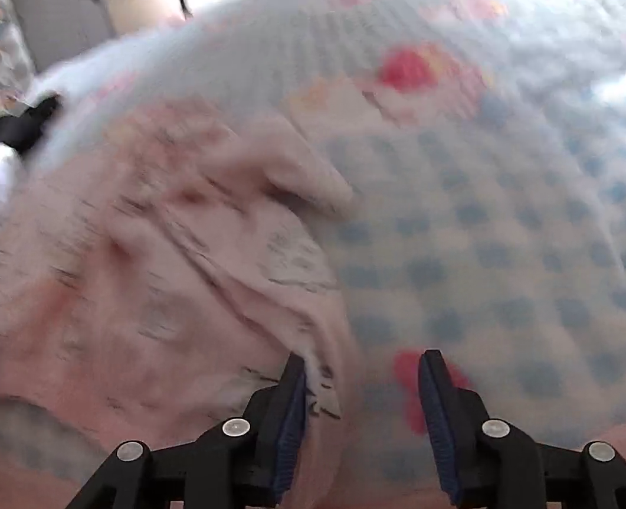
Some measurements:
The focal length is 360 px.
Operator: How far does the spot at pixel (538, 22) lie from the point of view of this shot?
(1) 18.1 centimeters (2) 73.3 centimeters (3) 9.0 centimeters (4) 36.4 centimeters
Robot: (4)
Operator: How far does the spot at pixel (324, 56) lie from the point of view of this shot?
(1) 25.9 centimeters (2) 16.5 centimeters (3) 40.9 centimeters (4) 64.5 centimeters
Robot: (3)
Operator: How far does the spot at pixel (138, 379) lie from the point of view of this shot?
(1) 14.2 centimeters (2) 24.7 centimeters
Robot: (1)
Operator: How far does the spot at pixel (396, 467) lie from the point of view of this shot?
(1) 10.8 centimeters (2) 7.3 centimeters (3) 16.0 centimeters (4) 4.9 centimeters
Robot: (1)
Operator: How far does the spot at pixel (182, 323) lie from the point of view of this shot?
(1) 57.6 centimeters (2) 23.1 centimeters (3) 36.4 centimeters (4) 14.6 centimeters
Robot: (4)
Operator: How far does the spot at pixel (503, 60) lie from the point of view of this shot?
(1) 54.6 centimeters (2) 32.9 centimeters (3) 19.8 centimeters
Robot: (2)
